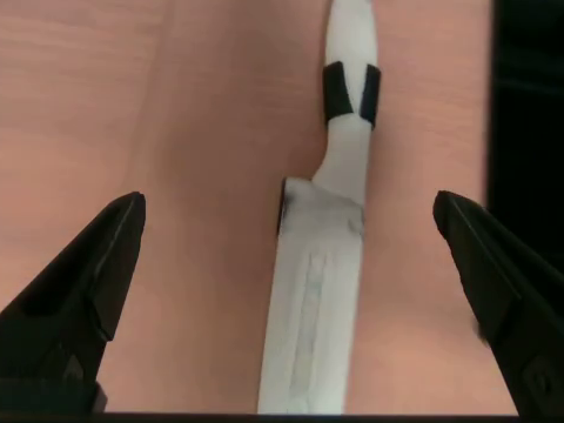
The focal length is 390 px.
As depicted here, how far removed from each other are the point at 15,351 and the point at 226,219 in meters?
0.163

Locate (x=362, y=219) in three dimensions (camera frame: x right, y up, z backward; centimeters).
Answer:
(4.7, -0.5, -22.9)

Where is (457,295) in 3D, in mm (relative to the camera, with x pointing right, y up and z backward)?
(103, -49, -229)

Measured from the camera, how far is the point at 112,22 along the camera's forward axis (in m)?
0.254

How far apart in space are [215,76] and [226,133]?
41 mm

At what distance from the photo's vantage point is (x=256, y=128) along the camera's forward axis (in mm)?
245

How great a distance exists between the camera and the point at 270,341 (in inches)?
8.05

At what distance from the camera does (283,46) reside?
0.262 metres

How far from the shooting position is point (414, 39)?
0.270 meters

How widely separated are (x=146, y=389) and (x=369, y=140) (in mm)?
197

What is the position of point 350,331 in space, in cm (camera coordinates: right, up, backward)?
(3.7, -6.6, -21.1)

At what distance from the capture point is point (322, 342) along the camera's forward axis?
20.3 centimetres

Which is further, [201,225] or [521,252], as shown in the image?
[201,225]

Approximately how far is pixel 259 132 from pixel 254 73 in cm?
4.3

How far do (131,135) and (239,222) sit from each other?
88 mm

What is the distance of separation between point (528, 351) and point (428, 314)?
0.471 feet

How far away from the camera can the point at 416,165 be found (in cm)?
24.7

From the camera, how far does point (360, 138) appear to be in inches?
9.21

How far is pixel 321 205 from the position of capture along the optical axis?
21.9 centimetres
